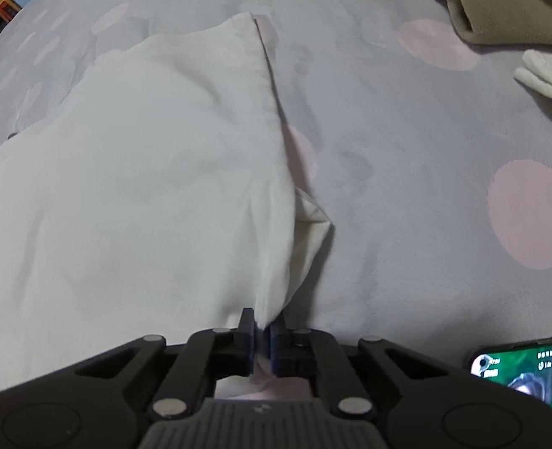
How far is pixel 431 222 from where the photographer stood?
6.47 inches

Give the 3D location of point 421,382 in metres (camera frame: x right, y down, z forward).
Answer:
(0.034, 0.036, 0.061)

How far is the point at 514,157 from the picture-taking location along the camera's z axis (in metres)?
0.16

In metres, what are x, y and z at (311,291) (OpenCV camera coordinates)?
(0.020, 0.037, 0.171)

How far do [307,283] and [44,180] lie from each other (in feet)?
0.91

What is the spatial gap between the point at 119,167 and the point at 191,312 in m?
0.14

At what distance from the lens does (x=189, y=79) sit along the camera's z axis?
231 mm

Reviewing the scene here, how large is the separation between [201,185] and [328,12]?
0.662 ft

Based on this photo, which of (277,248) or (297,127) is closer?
(277,248)

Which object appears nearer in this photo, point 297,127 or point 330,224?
point 330,224

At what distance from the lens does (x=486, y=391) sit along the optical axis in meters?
0.05

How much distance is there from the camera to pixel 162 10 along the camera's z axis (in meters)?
0.32

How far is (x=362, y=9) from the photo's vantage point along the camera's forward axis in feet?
0.75

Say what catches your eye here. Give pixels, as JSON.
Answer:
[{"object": "lit phone", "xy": [522, 372]}]

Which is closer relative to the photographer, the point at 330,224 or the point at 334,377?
the point at 334,377

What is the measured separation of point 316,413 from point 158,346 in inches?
2.03

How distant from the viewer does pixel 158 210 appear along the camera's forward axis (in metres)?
0.19

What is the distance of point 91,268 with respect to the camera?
0.684 ft
